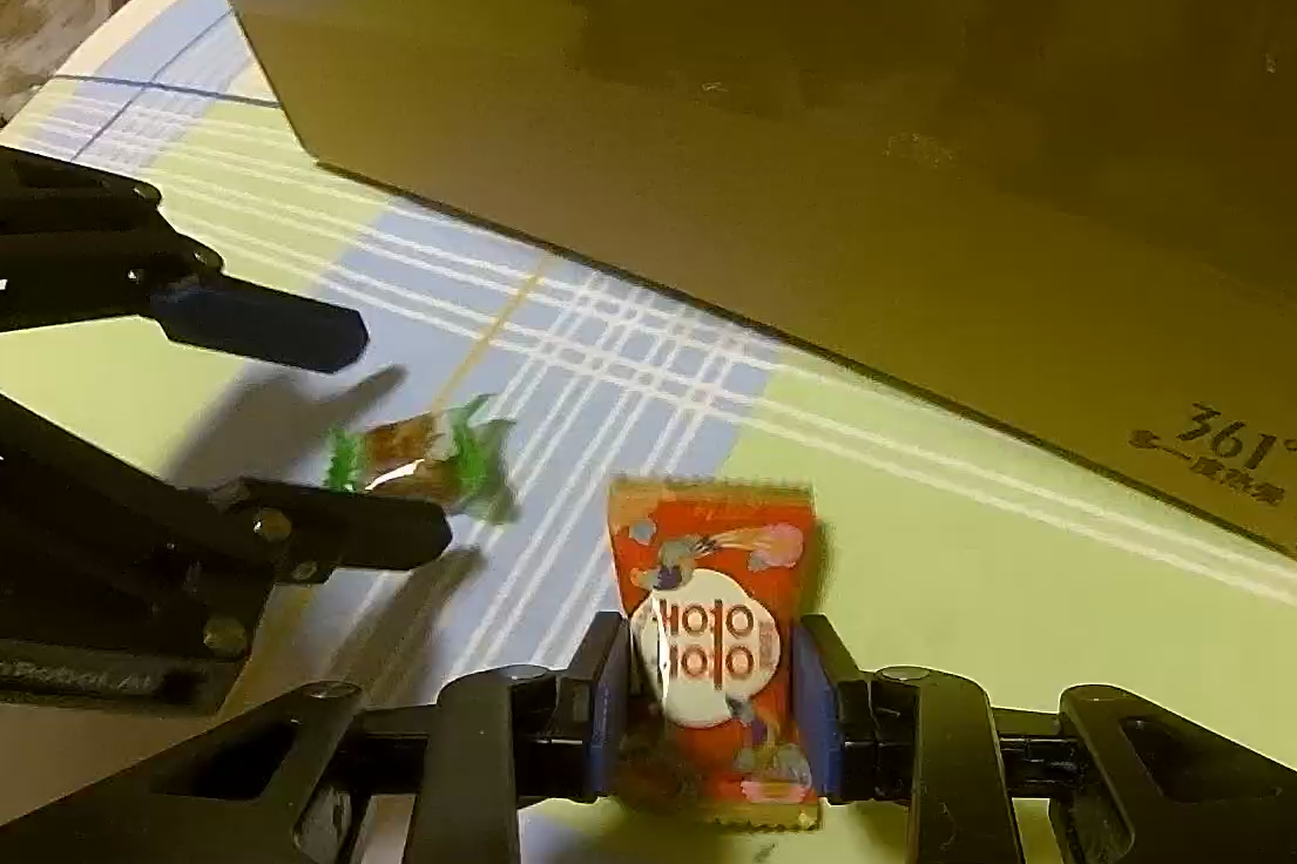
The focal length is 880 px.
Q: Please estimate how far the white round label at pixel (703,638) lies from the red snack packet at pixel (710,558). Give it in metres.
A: 0.015 m or so.
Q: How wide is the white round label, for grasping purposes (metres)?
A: roughly 0.023 m
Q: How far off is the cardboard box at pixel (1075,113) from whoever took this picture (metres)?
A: It's about 0.121 m away.
